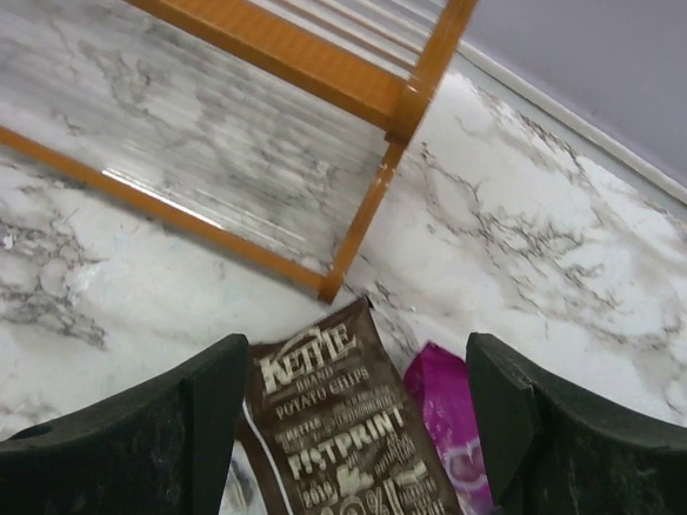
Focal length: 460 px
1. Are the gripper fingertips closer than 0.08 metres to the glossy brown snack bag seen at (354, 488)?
no
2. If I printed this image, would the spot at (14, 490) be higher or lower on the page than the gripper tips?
lower
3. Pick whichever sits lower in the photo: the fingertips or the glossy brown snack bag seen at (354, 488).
the glossy brown snack bag seen at (354, 488)
